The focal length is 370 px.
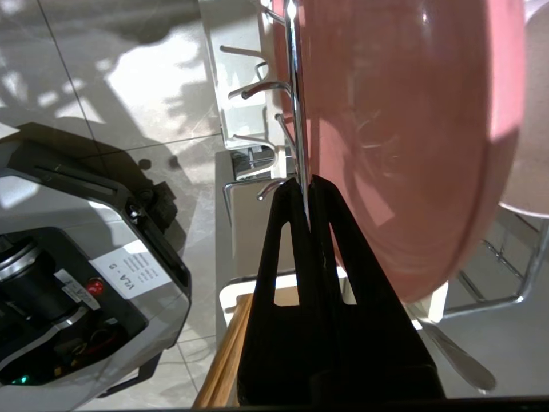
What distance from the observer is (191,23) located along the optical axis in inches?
27.16

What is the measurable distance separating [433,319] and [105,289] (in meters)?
0.552

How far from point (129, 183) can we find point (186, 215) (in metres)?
0.143

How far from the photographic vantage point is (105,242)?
1.941 ft

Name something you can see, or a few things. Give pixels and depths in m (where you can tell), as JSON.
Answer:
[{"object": "spoon", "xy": [458, 357], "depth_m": 0.254}, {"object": "pink plate", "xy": [401, 143]}]

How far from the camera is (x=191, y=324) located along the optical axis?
1060mm

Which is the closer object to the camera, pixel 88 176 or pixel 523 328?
pixel 523 328

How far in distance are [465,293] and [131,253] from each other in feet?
1.625

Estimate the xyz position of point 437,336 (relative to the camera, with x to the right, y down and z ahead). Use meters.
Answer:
(0.119, 0.096, 0.271)

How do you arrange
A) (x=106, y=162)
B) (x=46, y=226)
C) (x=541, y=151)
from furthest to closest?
(x=106, y=162) → (x=46, y=226) → (x=541, y=151)

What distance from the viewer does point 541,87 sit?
0.205m

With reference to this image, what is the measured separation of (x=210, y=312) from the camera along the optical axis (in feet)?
3.401

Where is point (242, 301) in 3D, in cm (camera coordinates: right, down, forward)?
(-2.1, 6.2, 23.8)

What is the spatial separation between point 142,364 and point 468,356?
2.306 feet

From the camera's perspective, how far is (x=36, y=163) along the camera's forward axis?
58.4 centimetres

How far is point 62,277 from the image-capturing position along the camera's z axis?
2.045ft

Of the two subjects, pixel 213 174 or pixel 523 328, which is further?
pixel 213 174

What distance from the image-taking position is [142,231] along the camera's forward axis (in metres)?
0.614
